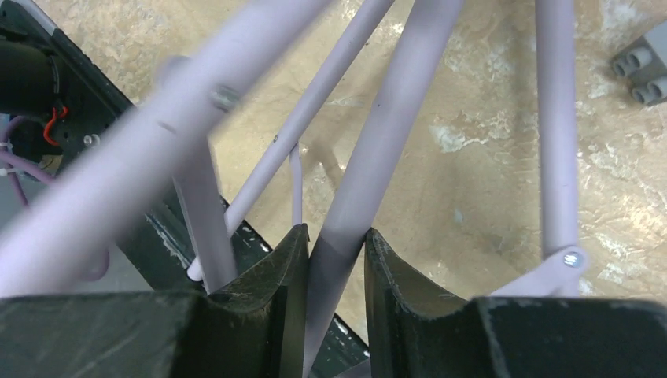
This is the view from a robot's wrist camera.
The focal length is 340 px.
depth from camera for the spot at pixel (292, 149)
22.2 centimeters.
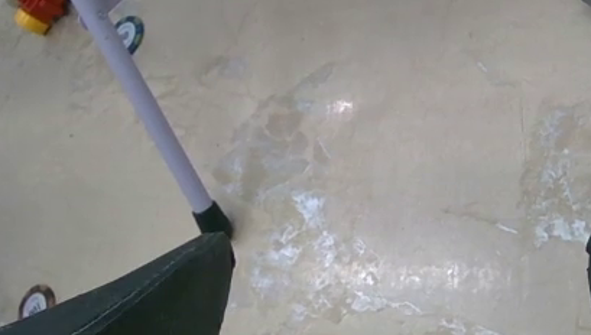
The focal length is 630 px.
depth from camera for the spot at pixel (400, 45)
39.7 centimeters.
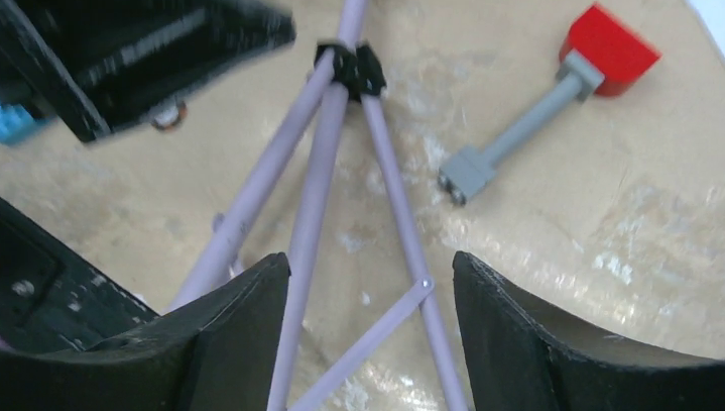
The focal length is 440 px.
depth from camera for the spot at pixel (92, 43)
14.1 centimeters.
